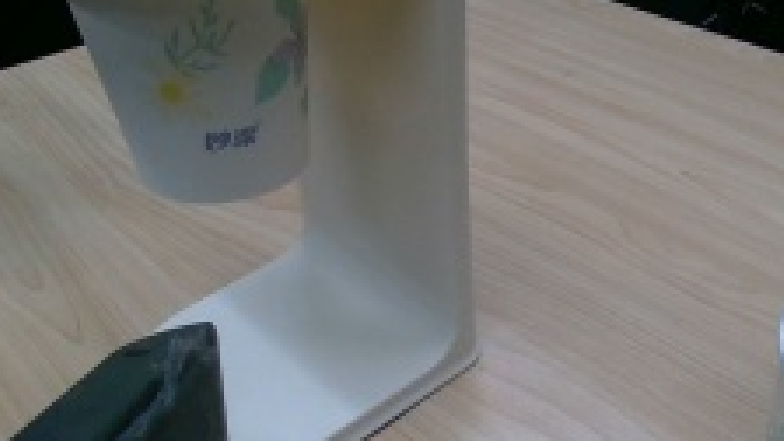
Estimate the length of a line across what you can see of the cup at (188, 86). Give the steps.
True size ~ 5.3 cm
Edges: (108, 96), (306, 73)
Apparent size = sqrt((306 - 108)**2 + (96 - 73)**2) = 199 px
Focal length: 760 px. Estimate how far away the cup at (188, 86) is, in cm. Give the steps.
Depth = focal length * true size / apparent size = 760 * 5.3 / 199 = 20.2 cm
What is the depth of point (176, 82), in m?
0.20
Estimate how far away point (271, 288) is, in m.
0.33
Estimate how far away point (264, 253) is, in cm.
36.8
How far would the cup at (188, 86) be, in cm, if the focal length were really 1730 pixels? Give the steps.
Depth = focal length * true size / apparent size = 1730 * 5.3 / 199 = 46.1 cm
